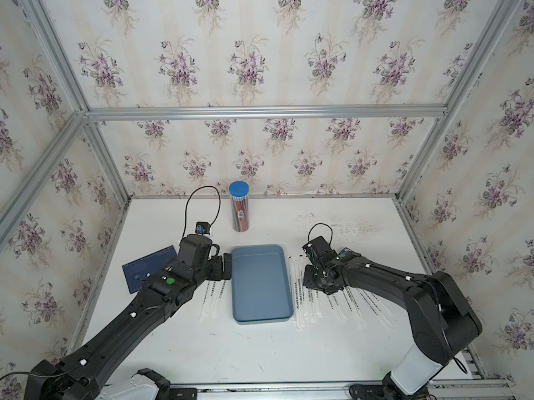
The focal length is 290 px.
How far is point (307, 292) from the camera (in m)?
0.95
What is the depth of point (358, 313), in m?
0.90
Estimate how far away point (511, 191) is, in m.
0.79
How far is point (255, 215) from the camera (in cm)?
117.4
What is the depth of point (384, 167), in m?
1.19
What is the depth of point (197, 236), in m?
0.64
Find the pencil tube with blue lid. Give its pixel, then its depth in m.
(239, 190), 0.978 m
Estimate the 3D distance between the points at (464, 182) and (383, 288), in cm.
63.2
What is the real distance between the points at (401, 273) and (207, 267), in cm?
42.2
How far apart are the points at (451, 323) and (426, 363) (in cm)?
10.6
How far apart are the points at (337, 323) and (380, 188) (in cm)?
66.5
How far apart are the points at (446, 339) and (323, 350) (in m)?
0.47
